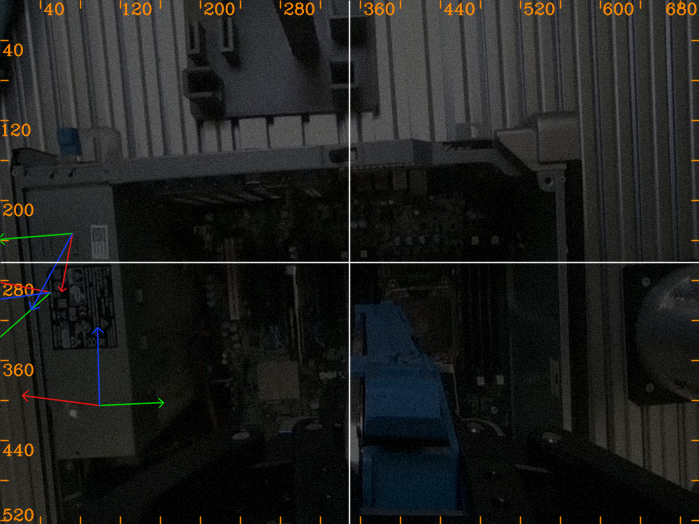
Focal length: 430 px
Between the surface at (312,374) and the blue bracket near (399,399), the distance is 38.7cm.
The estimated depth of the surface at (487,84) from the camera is 46.4cm.
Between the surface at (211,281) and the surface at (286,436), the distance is 38.3cm.
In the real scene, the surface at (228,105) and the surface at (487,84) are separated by 28.4cm, point to point.
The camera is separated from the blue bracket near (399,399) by 9.6cm.
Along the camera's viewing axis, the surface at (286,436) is 10.4cm out.
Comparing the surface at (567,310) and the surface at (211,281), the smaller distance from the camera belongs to the surface at (567,310).
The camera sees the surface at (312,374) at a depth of 46.9cm.
